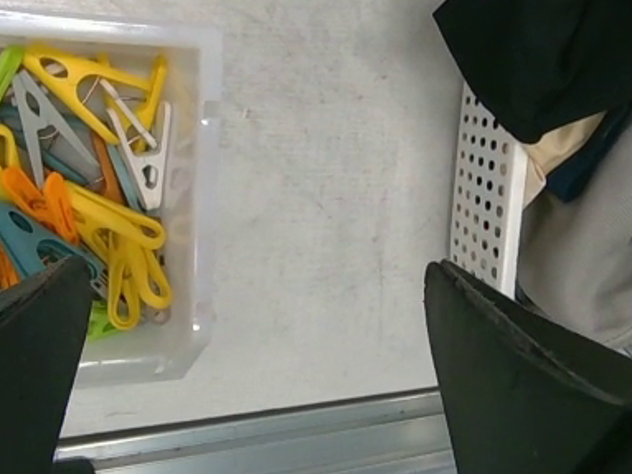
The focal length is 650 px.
Input: Work out how far point [157, 134] is from the camera's viewpoint. No need to be exact.
Output: 32 cm
Input: Find how much deeper point [243, 5] is than point [51, 342] in this image. No need to be exact.
Output: 22 cm
Input: Need the farther of point [147, 220] and point [147, 398] from the camera.
Output: point [147, 398]
Input: Quick one: depth of point [558, 42]? No need to be exact.
Output: 31 cm
Input: What's the distance from my viewpoint to point [522, 326]? No need to be exact.
Output: 10 cm
